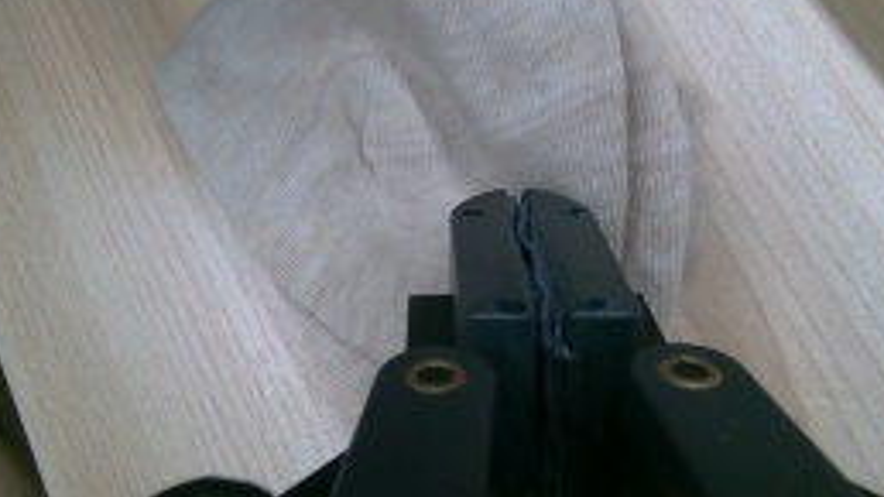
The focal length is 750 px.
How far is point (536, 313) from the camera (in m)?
0.067
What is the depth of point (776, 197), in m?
0.130
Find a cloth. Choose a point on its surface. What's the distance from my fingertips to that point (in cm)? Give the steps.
Where the fingertips would meet: at (510, 242), depth ≈ 11.2 cm
Cloth: at (447, 111), depth ≈ 14.0 cm
Forward = object depth - fingertip depth = 14.0 - 11.2 = 2.8 cm
Right of the fingertips ≈ -1.0 cm
Down from the fingertips ≈ -2.3 cm
Distance = sqrt(forward^2 + right^2 + down^2) = sqrt(2.8^2 + (-1.0)^2 + (-2.3)^2) = 3.8 cm
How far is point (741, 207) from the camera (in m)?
0.131
